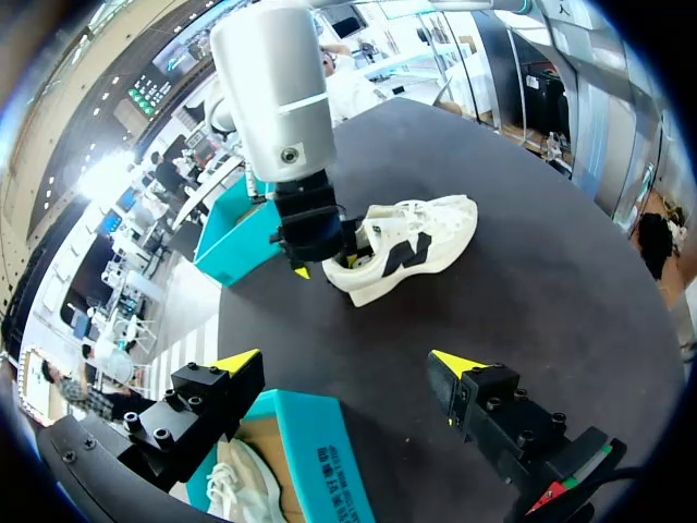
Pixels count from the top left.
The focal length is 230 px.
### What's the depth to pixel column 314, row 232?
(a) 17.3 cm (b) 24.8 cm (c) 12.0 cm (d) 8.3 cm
b

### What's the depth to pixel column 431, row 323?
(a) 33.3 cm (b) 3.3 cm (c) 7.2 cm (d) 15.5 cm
a

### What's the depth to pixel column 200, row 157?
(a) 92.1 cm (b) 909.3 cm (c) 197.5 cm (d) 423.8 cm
d

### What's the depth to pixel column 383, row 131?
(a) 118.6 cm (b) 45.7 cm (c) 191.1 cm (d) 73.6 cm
d

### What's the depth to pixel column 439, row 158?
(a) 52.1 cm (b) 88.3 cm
a

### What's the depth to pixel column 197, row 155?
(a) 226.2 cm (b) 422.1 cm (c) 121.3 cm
b

